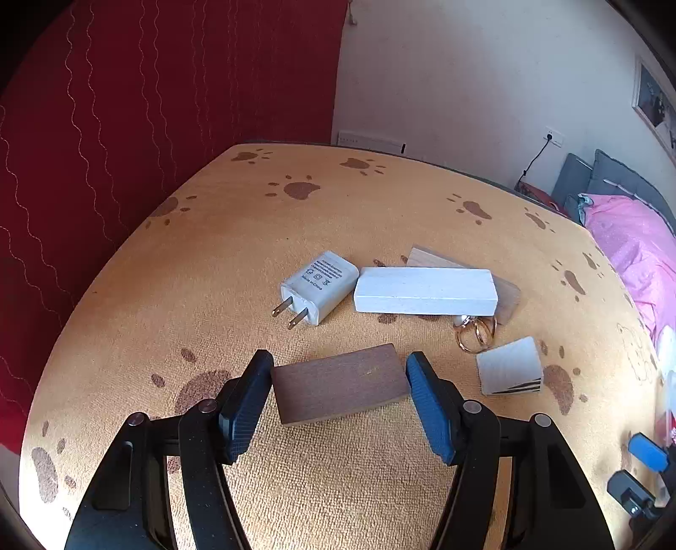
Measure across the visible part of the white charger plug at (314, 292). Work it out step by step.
Actual span ≈ 3.1 cm
Edges: (295, 273), (332, 309)
Apparent span = √((332 − 295)² + (309 − 273)²) = 52 px
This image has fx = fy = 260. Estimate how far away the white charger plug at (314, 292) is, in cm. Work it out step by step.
Distance from the camera = focal length × actual span / apparent span = 260 × 3.1 / 52 = 15.5 cm
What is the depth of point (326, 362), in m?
0.11
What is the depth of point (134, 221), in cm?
21.4
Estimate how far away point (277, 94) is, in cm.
49.8
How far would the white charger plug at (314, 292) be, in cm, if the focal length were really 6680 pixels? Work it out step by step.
Distance from the camera = focal length × actual span / apparent span = 6680 × 3.1 / 52 = 398.2 cm
